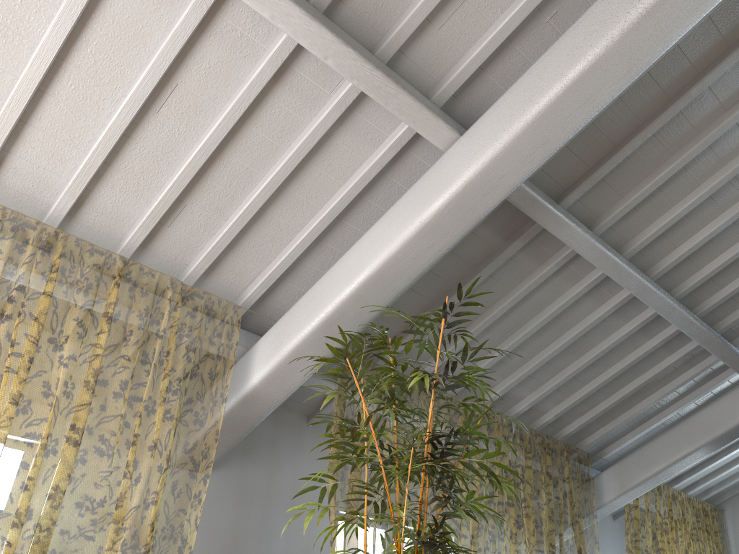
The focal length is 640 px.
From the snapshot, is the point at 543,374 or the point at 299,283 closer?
the point at 299,283

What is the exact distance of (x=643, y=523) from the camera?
12.5 metres

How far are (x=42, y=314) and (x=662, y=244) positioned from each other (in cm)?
1563

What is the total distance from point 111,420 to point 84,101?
7398 mm

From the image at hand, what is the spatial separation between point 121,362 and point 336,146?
7.48 meters

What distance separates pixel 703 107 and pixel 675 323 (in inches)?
73.1

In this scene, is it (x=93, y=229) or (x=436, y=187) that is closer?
(x=436, y=187)

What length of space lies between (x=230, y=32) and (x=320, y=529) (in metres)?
3.85

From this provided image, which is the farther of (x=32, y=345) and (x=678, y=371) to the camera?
(x=32, y=345)

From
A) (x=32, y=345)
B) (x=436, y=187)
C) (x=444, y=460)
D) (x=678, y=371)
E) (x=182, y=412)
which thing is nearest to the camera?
(x=444, y=460)

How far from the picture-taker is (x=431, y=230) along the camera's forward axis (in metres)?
3.47

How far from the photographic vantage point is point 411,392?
3629 millimetres

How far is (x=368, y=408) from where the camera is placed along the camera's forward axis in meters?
9.47

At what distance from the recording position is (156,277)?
10.3 metres

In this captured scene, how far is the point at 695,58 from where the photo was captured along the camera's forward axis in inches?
148

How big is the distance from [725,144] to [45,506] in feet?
48.5

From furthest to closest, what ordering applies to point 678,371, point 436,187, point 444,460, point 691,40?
point 678,371 > point 691,40 > point 436,187 > point 444,460

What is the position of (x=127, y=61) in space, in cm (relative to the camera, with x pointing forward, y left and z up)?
(309, 117, 104)

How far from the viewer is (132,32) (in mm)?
3002

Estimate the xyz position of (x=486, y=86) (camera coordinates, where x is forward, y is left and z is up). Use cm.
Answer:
(360, -66, 107)

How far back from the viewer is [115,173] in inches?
137

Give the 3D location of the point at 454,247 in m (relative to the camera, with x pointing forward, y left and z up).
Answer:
(4.31, -0.57, 0.20)

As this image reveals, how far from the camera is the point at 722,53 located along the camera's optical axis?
3.78 metres
